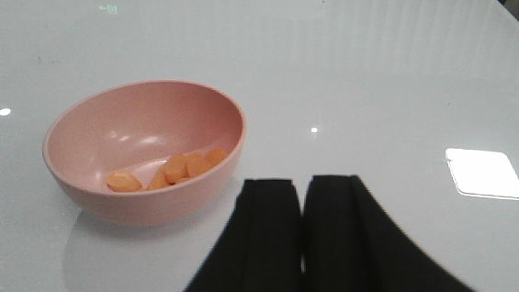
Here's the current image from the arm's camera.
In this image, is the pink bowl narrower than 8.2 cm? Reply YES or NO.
NO

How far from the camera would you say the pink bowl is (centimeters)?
37.0 cm

